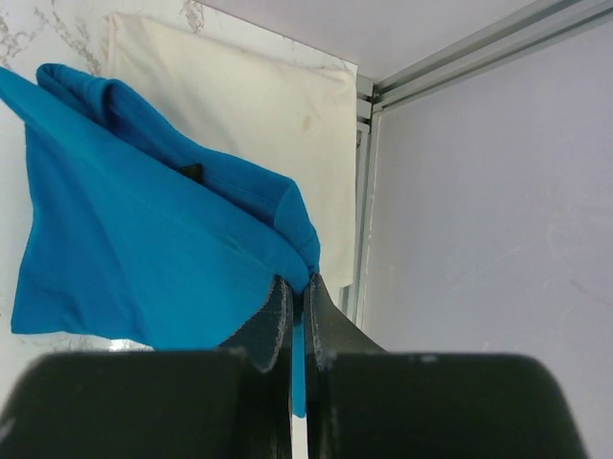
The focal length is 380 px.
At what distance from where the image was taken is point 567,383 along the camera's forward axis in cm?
29.1

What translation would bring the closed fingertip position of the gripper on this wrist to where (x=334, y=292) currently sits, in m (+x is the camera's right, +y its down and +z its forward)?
(0.037, 0.052, 0.290)

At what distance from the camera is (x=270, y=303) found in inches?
4.36

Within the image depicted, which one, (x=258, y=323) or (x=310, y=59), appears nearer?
(x=258, y=323)

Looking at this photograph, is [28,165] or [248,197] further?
[28,165]

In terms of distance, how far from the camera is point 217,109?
14.10 inches

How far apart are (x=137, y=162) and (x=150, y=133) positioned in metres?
0.029

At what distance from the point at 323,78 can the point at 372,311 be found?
0.290 m

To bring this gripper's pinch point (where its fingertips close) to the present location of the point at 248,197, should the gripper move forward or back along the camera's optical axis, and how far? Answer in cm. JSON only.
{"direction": "forward", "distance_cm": 2.0}

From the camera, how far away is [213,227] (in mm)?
161

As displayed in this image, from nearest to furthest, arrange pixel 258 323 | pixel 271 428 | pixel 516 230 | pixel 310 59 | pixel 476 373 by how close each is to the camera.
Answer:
pixel 476 373
pixel 271 428
pixel 258 323
pixel 516 230
pixel 310 59

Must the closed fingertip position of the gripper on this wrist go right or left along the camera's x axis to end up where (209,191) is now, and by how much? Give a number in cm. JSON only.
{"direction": "left", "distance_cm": 4.1}

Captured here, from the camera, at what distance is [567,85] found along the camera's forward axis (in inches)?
12.30

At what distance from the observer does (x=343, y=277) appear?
41.2 cm

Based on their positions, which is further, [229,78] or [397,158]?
[397,158]

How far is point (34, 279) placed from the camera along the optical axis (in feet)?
0.920

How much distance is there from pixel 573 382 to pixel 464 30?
33.1 centimetres

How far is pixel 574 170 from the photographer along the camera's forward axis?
0.302 meters

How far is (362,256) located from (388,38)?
261 mm

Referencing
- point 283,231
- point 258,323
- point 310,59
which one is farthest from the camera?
point 310,59

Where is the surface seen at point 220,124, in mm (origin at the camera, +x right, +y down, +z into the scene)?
(-81, -102, 360)

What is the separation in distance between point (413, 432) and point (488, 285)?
0.370 metres

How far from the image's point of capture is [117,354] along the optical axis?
0.034m

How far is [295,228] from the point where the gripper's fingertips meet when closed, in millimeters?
22

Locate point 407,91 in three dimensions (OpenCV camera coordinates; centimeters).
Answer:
(12.6, -17.0, 45.5)

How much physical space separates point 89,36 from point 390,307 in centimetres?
41.4

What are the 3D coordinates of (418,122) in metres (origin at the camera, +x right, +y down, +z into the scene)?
(0.138, -0.131, 0.455)
